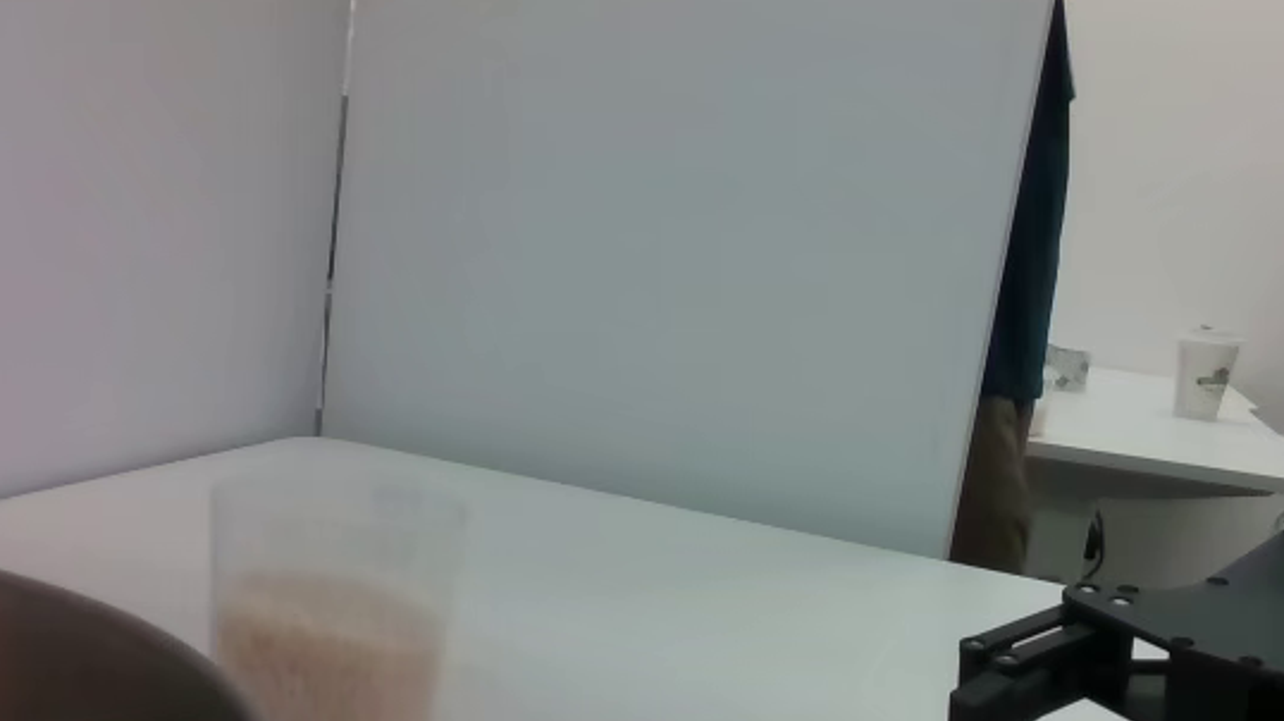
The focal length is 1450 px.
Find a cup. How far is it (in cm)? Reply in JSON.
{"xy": [332, 569], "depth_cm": 36.2}
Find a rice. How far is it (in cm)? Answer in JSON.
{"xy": [337, 660], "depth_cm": 37.5}
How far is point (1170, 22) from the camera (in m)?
2.338
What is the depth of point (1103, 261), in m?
2.431
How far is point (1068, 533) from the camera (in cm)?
172.8
